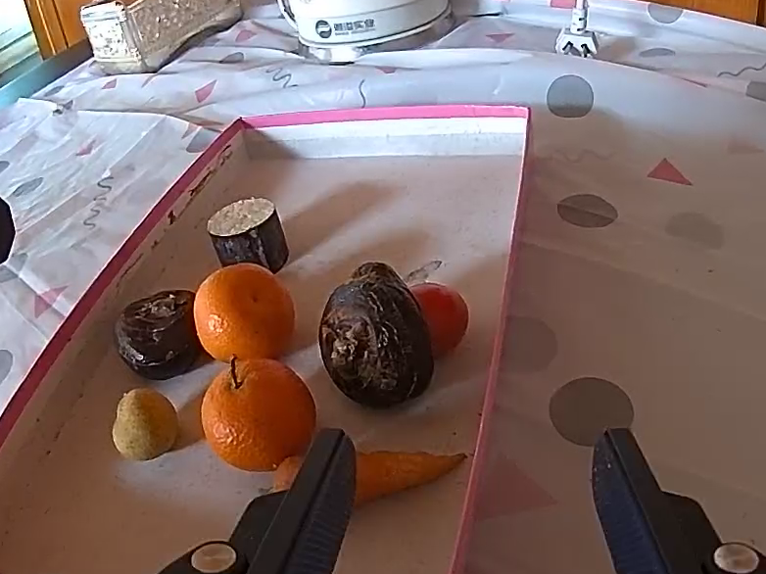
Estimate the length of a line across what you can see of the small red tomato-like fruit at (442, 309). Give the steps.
Actual size ≈ 2.5 cm
Edges: (433, 283), (456, 347)
Size in pixels = √((456 − 433)² + (347 − 283)²) = 68 px
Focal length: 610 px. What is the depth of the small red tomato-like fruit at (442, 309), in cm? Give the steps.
Depth = focal length × actual size / size in pixels = 610 × 2.5 / 68 = 22.4 cm
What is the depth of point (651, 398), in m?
0.21
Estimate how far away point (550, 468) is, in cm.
19.1
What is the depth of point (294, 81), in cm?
45.0
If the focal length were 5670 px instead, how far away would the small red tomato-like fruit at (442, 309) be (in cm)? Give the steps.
Depth = focal length × actual size / size in pixels = 5670 × 2.5 / 68 = 208.5 cm
